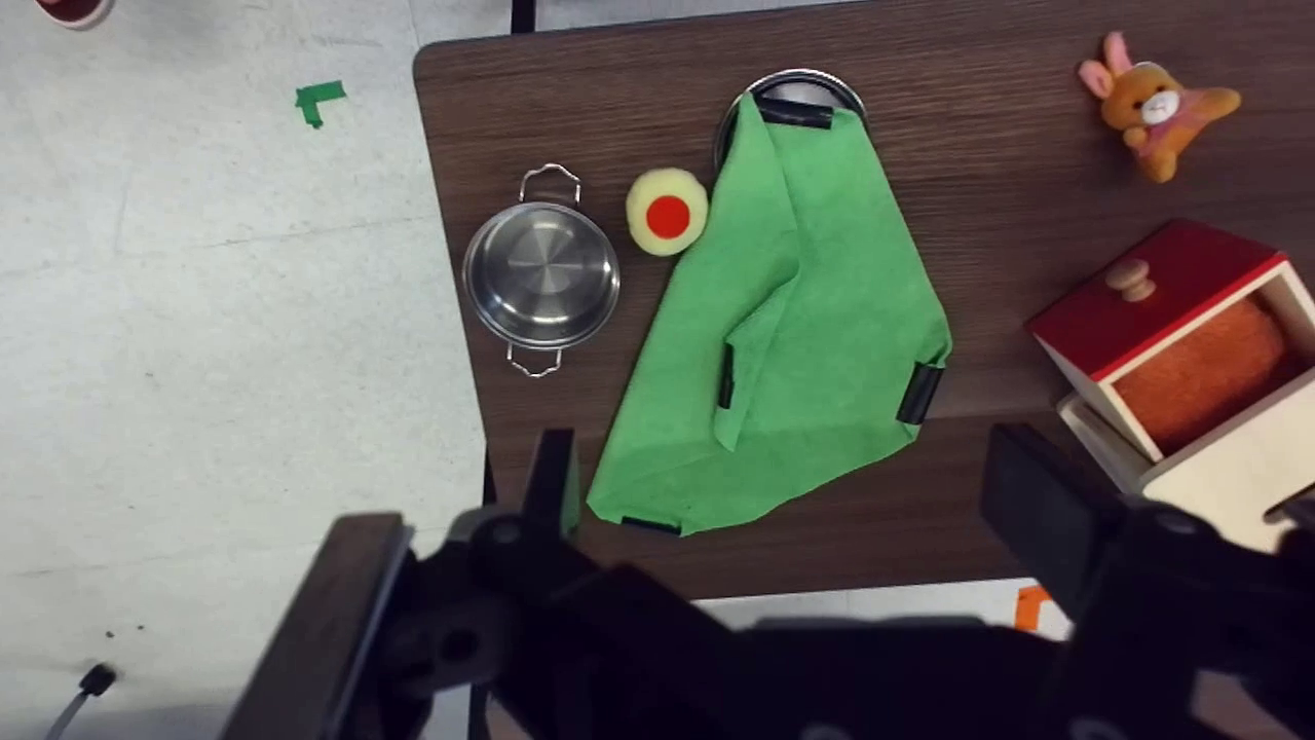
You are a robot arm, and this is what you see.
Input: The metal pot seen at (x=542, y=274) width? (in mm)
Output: 101 millimetres
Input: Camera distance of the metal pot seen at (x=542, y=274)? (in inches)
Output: 20.5 inches
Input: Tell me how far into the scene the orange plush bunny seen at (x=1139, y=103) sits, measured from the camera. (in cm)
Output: 46.1 centimetres
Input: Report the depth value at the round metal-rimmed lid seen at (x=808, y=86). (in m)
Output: 0.479 metres
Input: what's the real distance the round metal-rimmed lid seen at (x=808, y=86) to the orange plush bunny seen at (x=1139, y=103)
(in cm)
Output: 20.1 centimetres
